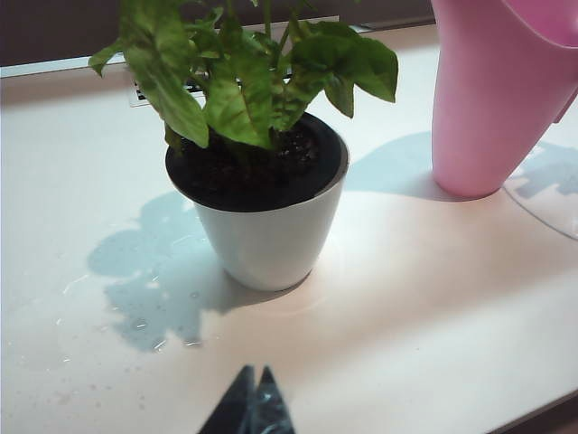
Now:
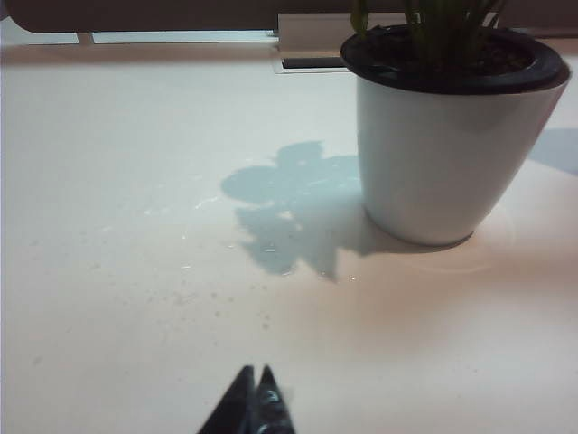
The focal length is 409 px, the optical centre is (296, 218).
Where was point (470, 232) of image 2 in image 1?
[309, 270]
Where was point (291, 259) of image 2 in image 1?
[160, 331]
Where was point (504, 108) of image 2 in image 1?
[297, 210]
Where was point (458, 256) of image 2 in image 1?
[300, 296]
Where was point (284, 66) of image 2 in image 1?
[140, 96]
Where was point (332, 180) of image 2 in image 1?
[194, 235]
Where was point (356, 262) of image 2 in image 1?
[217, 322]
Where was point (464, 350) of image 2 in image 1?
[302, 385]
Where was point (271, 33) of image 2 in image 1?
[121, 52]
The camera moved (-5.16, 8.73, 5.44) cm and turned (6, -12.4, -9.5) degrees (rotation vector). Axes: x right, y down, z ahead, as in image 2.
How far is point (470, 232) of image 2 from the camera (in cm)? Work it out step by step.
Match in image 1: (309, 270)
Lens distortion: small
Without the rotation = (309, 270) rotated by (-6, 12.4, 9.5) degrees = (387, 326)
Parallax in y = 326 - 232 = 94 px
Pixels from centre = 326 - 218 = 108 px
Depth = (focal length × move down - pixels from centre × move ahead) / parallax = (409 × 8.73 - 108 × 5.44) / 94 = (3570.57 - 587.52) / 94 = 2983.05 / 94 = 31.7 cm
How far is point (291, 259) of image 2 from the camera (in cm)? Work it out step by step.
Match in image 1: (160, 331)
Lens distortion: small
Without the rotation = (160, 331) rotated by (-6, 12.4, 9.5) degrees = (230, 355)
Parallax in y = 355 - 259 = 96 px
Pixels from centre = 355 - 218 = 137 px
Depth = (focal length × move down - pixels from centre × move ahead) / parallax = (409 × 8.73 - 137 × 5.44) / 96 = (3570.57 - 745.28) / 96 = 2825.29 / 96 = 29.4 cm
